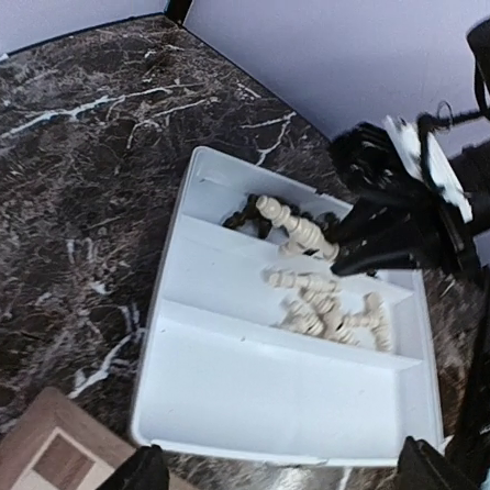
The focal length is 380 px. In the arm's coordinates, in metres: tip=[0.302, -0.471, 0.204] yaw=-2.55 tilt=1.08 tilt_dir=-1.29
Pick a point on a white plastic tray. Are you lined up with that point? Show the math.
White plastic tray: at (234, 387)
Where the gripper would land if lowered straight down: (153, 472)
Offset right in the image ~ 0.059 m
Offset up in the image ~ 0.073 m
Image right, in the arm's axes = (cos(yaw), sin(yaw)) = (cos(-2.55), sin(-2.55)) = (-0.830, -0.558)
Image up, in the arm's axes = (-sin(yaw), cos(yaw)) = (0.558, -0.830)
Move = offset right * image right + offset up * image up = 0.059 * (-0.830, -0.558) + 0.073 * (0.558, -0.830) = (-0.008, -0.094) m
Target = tip + move = (0.302, -0.471) + (-0.008, -0.094) = (0.294, -0.565) m
Length of the move = sqrt((-0.008)**2 + (-0.094)**2) = 0.094 m
Lined up (within 0.02 m)? 0.094 >= 0.02, so no
